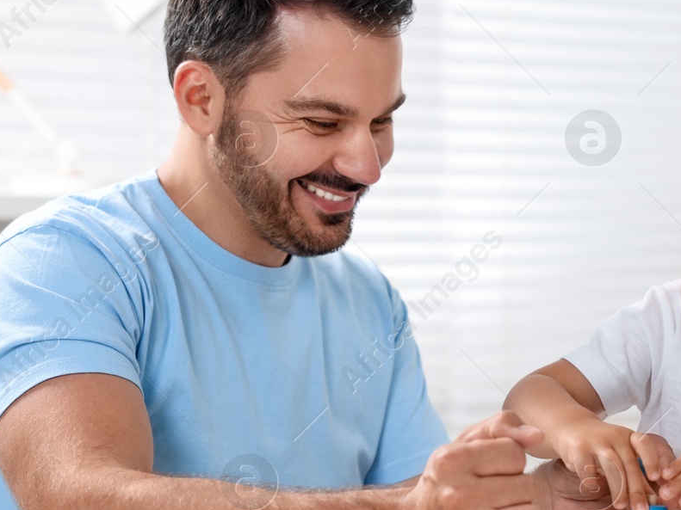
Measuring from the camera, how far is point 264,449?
123 cm

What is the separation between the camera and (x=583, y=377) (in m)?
1.27

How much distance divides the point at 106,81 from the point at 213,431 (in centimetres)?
160

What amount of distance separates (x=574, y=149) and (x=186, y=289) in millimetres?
2034

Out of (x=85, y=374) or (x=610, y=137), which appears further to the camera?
(x=610, y=137)

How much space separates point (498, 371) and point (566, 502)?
1.87 meters

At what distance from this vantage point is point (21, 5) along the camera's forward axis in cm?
257

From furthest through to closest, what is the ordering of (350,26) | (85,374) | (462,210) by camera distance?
(462,210), (350,26), (85,374)

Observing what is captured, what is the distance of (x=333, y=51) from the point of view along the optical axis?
1251 millimetres

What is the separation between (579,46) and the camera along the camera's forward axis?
3.12 metres

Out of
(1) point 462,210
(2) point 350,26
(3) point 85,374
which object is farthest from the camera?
(1) point 462,210

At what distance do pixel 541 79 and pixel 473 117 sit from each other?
0.71 ft

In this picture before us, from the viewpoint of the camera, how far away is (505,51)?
3031mm

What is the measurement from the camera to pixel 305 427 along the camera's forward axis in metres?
1.28

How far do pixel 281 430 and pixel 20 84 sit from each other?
5.06 feet

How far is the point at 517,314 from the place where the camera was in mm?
3007

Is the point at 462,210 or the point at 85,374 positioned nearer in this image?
the point at 85,374

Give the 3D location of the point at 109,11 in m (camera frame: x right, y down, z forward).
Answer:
(-0.46, -0.48, 2.57)

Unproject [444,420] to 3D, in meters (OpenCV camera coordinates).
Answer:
(0.24, 0.39, 2.95)

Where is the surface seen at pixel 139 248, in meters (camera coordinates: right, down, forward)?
(-0.19, -0.01, 1.21)

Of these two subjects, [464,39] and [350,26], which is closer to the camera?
[350,26]

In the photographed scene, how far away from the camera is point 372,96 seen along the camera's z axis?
126 cm

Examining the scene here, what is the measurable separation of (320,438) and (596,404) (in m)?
0.28
